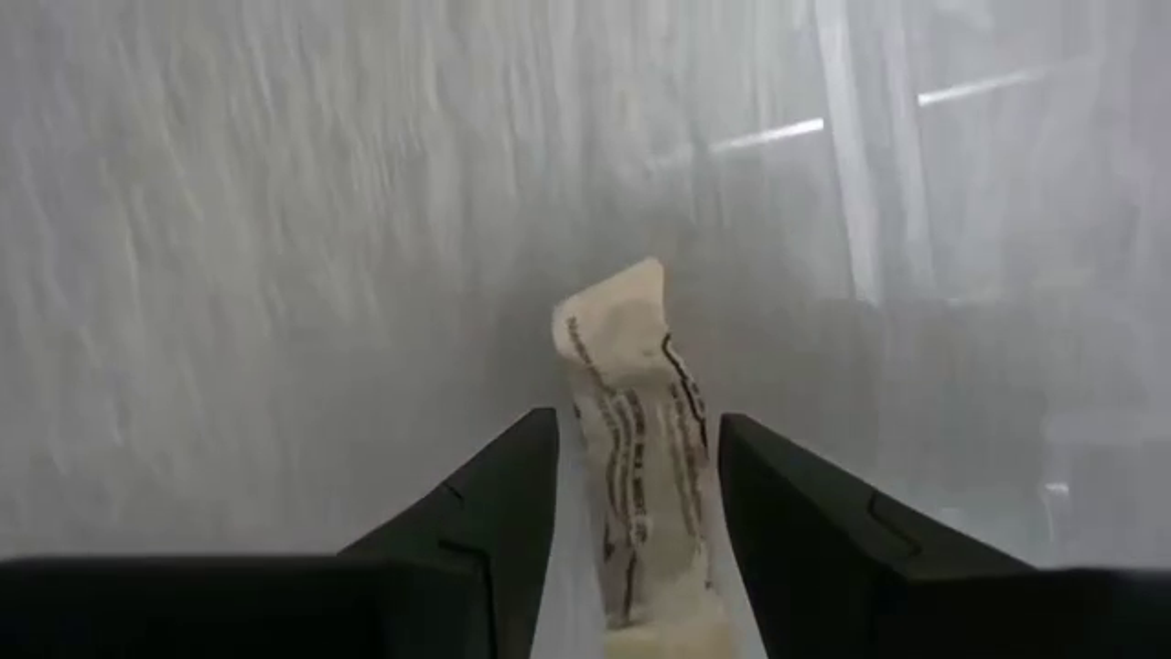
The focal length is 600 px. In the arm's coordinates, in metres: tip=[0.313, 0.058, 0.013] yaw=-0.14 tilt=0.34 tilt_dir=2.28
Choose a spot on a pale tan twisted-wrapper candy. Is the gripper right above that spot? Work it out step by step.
Pale tan twisted-wrapper candy: pixel (623, 367)
Going straight down, the gripper lands at: (647, 434)
Gap right in the image ≈ -0.005 m
Gap up in the image ≈ 0.012 m
Image right, in the arm's axes = (cos(yaw), sin(yaw)) = (cos(-0.14), sin(-0.14)) = (0.990, -0.140)
Image up, in the arm's axes = (-sin(yaw), cos(yaw)) = (0.140, 0.990)
Move = gap right · image right + gap up · image up = -0.005 · (0.990, -0.140) + 0.012 · (0.140, 0.990) = (-0.003, 0.013) m
Target = tip + move = (0.313, 0.058) + (-0.003, 0.013) = (0.310, 0.071) m
Distance to move = √((-0.003)² + 0.013²) = 0.013 m
Lined up (within 0.02 m)? 0.013 < 0.02, so yes
